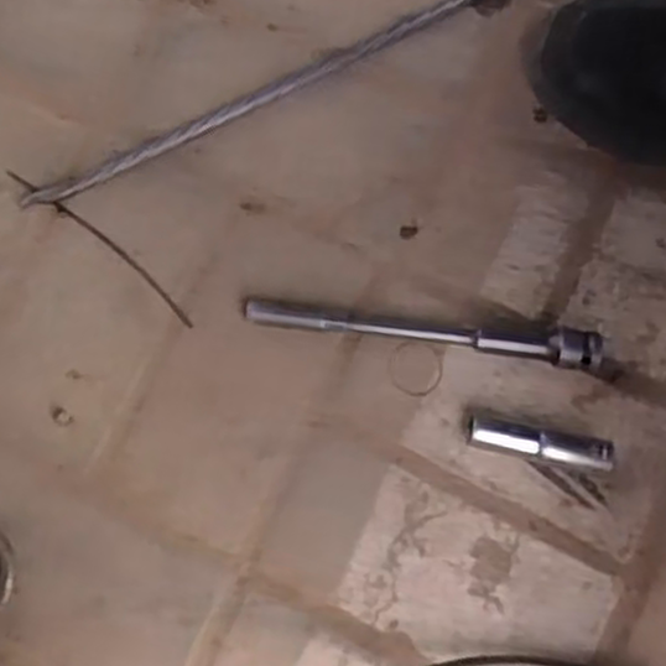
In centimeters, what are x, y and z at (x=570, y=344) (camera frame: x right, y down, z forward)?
(13.4, 0.5, 55.8)

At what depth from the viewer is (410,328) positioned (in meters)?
0.559

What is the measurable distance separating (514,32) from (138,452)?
0.345m

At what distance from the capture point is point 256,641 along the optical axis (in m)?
0.545

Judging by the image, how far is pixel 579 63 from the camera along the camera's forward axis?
0.530 metres

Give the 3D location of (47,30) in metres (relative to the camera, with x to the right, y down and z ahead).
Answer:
(-0.181, -0.192, 0.568)

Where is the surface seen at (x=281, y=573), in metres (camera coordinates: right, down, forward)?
(-0.030, 0.135, 0.550)

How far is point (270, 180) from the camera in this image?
1.862ft

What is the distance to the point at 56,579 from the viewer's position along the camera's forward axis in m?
0.536

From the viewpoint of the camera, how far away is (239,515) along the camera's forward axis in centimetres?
55.3

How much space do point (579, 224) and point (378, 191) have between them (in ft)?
0.402

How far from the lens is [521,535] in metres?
0.560

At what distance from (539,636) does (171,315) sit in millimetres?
273

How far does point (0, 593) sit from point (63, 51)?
32.7 cm

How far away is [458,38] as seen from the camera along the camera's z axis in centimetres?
58.0

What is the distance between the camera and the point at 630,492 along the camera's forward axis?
56.7cm

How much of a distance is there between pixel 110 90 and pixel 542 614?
15.58 inches

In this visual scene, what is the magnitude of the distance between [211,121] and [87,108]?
0.079 metres
